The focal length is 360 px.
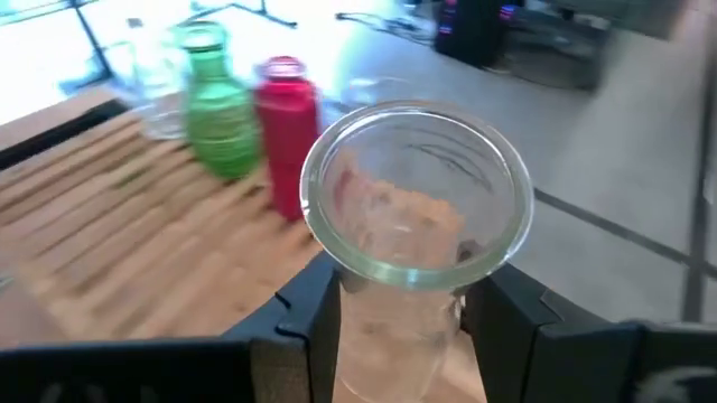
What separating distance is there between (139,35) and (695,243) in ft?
7.32

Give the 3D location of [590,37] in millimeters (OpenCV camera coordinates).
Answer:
(1737, -1269, 2768)

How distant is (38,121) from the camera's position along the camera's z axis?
0.66 metres

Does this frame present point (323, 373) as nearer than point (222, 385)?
No

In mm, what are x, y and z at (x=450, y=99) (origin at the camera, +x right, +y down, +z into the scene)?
(578, -695, 2448)

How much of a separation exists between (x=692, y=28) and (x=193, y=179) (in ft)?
16.03

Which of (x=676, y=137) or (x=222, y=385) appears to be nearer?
(x=222, y=385)

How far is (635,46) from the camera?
3167 mm

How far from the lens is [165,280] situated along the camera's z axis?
282 mm

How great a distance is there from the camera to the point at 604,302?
144.3 centimetres

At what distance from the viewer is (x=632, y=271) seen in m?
1.55

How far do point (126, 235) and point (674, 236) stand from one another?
217.7cm

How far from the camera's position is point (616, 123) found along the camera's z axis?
2.34 metres

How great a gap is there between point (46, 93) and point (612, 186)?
3.32 meters

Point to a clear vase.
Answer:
(417, 190)

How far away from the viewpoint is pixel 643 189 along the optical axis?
191.6cm

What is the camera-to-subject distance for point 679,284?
1518 mm
